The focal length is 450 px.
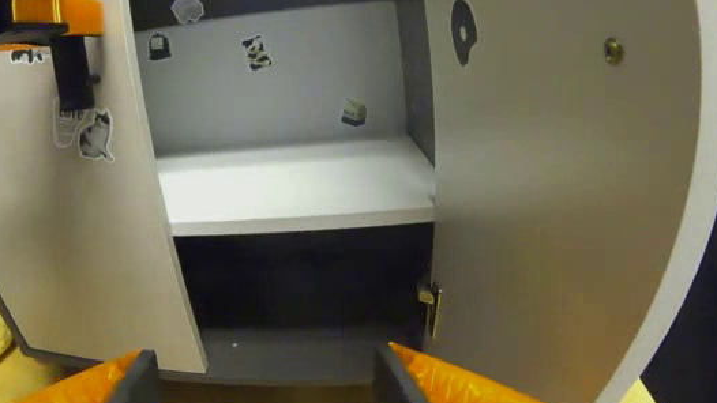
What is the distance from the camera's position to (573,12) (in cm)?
11.4

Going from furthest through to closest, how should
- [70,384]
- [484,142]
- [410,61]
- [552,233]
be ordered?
1. [410,61]
2. [484,142]
3. [552,233]
4. [70,384]

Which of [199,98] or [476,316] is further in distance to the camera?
[199,98]

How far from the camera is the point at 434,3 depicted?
0.867ft

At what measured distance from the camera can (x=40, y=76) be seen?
0.918 ft

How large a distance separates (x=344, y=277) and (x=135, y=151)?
1.126 ft

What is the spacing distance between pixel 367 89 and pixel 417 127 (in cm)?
10.3

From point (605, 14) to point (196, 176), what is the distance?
0.458 meters

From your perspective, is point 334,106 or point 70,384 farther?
point 334,106

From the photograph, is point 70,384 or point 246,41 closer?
point 70,384

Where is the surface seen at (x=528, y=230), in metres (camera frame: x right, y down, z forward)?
(0.074, 0.015, 0.179)

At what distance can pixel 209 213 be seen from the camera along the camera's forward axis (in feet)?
1.222

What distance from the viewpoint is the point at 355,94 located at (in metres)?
0.573

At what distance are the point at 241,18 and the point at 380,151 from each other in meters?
0.273

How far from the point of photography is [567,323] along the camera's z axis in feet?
0.465

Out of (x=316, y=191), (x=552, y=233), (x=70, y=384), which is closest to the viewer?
(x=70, y=384)

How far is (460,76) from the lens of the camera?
0.248 meters

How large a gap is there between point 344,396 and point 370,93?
1.472ft

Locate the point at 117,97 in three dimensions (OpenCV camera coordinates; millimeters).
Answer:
(-187, -92, 295)

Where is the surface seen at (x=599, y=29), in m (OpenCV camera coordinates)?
(0.073, -0.052, 0.103)

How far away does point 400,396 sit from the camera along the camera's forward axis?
0.411 ft

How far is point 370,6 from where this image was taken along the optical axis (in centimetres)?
52.4
